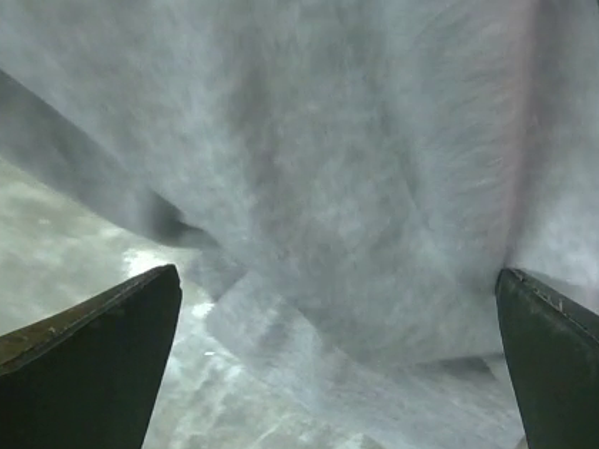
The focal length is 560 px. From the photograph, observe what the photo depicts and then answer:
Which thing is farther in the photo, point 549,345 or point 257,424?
point 257,424

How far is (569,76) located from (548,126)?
1.2 cm

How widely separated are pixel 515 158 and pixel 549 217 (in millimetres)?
20

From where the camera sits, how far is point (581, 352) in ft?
0.30

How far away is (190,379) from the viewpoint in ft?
0.97

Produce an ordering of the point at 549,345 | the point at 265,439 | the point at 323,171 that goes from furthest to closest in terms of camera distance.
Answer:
the point at 265,439 → the point at 323,171 → the point at 549,345

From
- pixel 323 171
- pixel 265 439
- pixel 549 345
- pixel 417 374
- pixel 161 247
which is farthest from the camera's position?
pixel 161 247

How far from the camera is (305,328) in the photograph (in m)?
0.23

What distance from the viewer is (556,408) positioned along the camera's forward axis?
0.10 m

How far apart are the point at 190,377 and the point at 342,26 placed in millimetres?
222

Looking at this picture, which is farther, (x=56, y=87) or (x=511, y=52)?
(x=56, y=87)

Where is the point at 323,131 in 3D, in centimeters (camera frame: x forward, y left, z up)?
(13.6, -0.6, 2.3)

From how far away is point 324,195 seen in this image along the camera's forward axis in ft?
0.47

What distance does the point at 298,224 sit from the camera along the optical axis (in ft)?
0.49

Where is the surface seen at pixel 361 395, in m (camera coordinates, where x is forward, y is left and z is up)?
(0.220, -0.025, -0.067)

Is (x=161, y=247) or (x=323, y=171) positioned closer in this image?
(x=323, y=171)

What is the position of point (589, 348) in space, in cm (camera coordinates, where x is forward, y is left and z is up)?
(8.8, -4.8, -2.0)

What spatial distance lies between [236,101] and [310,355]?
127mm

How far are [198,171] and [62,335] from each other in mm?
58

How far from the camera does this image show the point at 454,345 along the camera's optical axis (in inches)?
6.29

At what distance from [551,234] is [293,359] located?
13.1 cm

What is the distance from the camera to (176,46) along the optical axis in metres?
0.13

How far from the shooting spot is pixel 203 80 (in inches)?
5.26
